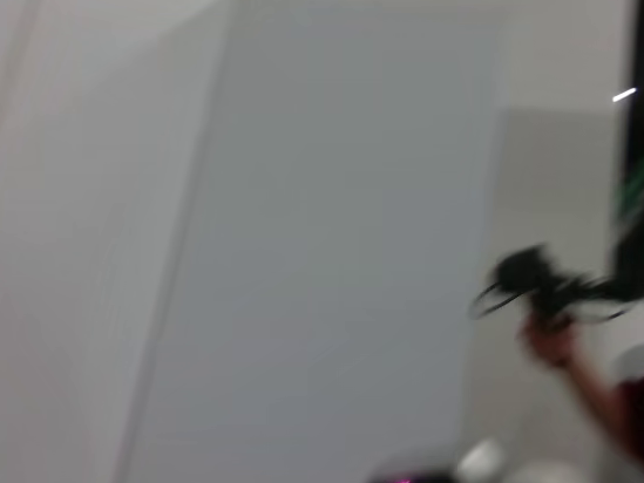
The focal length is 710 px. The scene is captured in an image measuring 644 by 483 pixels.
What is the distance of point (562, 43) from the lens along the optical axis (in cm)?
214.4

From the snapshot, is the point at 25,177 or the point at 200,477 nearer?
the point at 25,177

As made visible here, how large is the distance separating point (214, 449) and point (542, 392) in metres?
1.222

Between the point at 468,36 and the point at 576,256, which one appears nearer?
the point at 468,36

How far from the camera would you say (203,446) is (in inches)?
34.21

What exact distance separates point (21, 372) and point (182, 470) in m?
0.272

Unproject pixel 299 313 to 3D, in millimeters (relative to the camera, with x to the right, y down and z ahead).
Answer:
(-29, 94, 924)

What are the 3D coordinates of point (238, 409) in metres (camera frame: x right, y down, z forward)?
(-0.103, 0.210, 0.884)

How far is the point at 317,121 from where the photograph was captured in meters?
1.012

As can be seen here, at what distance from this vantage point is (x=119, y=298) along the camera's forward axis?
2.781ft

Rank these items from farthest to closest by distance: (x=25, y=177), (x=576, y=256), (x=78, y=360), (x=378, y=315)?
(x=576, y=256), (x=378, y=315), (x=78, y=360), (x=25, y=177)

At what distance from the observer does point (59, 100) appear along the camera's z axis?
0.691 meters

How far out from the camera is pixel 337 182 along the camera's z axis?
3.220ft

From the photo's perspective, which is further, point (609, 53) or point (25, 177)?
point (609, 53)

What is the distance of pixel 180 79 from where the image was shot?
0.978 metres

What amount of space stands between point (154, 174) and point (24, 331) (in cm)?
31.4

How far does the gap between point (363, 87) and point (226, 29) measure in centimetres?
22.4

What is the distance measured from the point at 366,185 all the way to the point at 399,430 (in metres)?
0.326

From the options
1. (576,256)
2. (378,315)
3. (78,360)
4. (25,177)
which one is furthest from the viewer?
(576,256)

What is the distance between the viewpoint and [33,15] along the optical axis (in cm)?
64.1

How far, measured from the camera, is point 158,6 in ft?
2.933

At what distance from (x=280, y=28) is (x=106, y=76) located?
1.180 ft

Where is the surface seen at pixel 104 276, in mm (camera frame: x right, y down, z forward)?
(-248, 40, 810)
